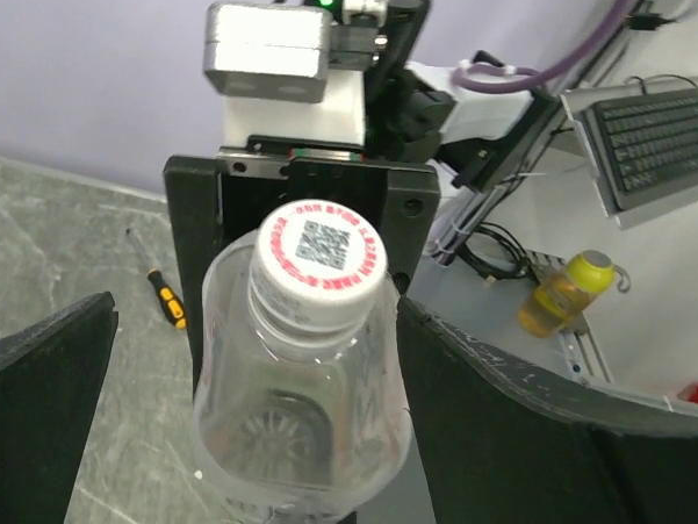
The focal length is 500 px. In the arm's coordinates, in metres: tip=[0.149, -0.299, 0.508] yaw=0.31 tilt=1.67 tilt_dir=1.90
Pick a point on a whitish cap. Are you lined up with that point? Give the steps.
Whitish cap: pixel (319, 258)
Going straight down, the gripper lands at: (254, 307)
Error right in the image ≈ 0.007 m
Error up in the image ≈ -0.018 m (measured parallel to the ground, though from here the point appears above the landing spot)
Image right, in the arm's axes = (cos(yaw), sin(yaw)) = (cos(0.31), sin(0.31)) = (0.952, 0.305)
Image up, in the arm's axes = (-sin(yaw), cos(yaw)) = (-0.305, 0.952)
Move = error right · image right + error up · image up = 0.007 · (0.952, 0.305) + (-0.018) · (-0.305, 0.952) = (0.012, -0.015) m
Target = tip + move = (0.149, -0.299) + (0.012, -0.015) = (0.161, -0.314) m
Length of the move = √(0.012² + (-0.015)²) = 0.019 m
Lined up (within 0.02 m)? 0.019 < 0.02, so yes
